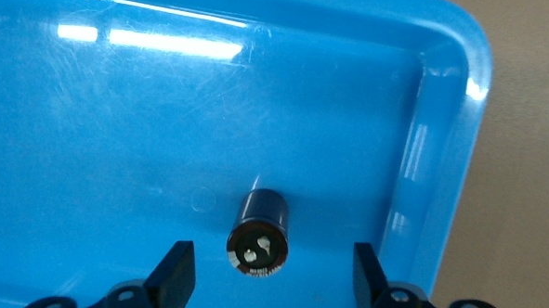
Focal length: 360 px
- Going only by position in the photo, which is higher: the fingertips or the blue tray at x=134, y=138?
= the blue tray at x=134, y=138
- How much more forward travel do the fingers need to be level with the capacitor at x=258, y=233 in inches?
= 0.4
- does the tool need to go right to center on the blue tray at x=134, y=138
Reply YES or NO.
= NO
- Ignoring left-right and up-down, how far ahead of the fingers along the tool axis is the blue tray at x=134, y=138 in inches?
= 2.0
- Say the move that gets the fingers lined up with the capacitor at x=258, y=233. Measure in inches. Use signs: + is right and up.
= -0.3, +0.5
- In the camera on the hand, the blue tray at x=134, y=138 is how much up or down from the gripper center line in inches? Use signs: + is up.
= +2.2
